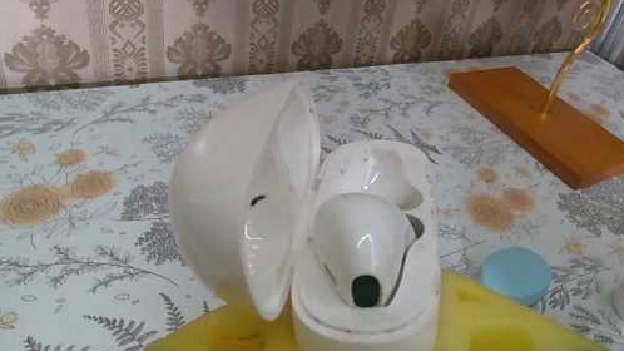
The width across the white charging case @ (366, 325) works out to 4.3 cm.
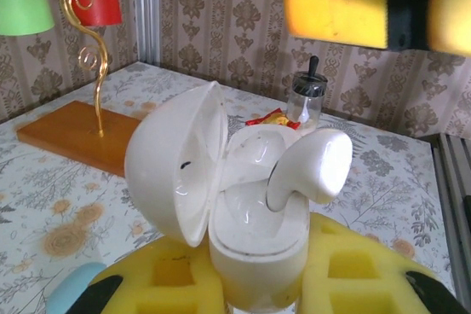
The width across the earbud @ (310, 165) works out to 1.7 cm.
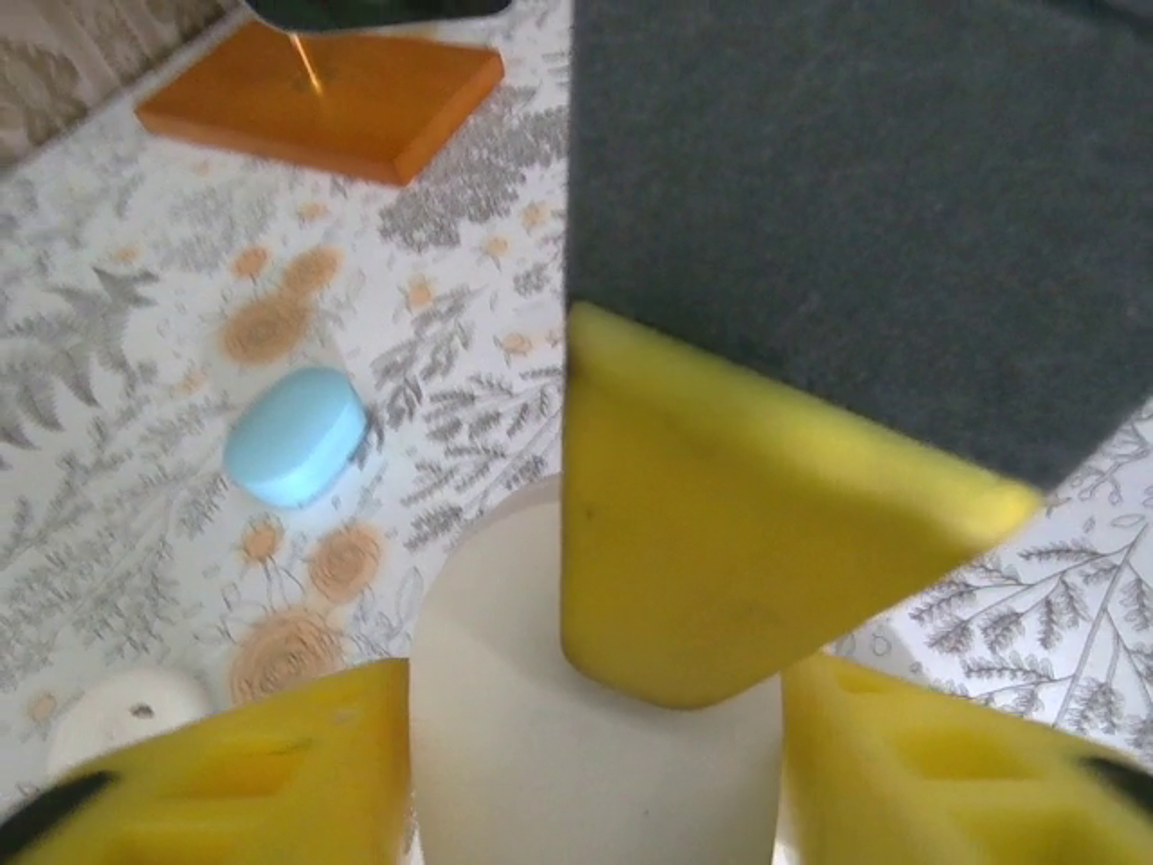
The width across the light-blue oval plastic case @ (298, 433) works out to 5.7 cm.
